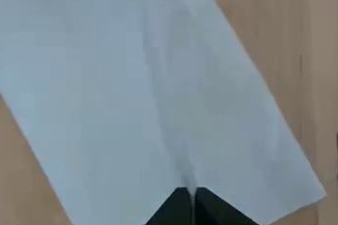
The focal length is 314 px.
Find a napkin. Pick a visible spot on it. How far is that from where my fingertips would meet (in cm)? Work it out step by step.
Where the fingertips would meet: pixel (190, 198), depth ≈ 10.9 cm
Napkin: pixel (128, 94), depth ≈ 16.4 cm
Forward = object depth − fingertip depth = 16.4 − 10.9 = 5.5 cm
Right of the fingertips ≈ -2.7 cm
Down from the fingertips ≈ -4.5 cm
Total distance = √(forward² + right² + down²) = √(5.5² + (-2.7)² + (-4.5)²) = 7.6 cm
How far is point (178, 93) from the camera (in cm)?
16.1
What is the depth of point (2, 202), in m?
0.176
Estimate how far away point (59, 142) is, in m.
0.169
